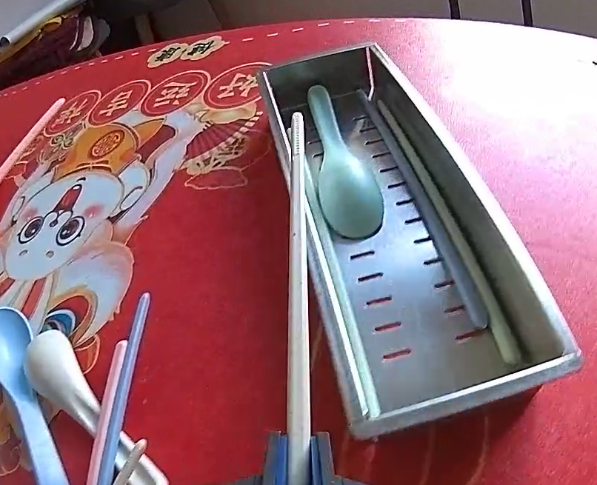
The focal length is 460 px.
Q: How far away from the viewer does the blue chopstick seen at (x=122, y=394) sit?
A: About 21.5 cm.
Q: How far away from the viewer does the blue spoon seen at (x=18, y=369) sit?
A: About 24.1 cm.
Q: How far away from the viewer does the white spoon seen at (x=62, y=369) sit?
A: About 22.6 cm.
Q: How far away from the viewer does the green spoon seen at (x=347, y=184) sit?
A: About 27.0 cm.
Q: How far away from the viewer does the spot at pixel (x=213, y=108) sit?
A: About 39.8 cm.
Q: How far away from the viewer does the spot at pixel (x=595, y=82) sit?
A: About 33.7 cm.
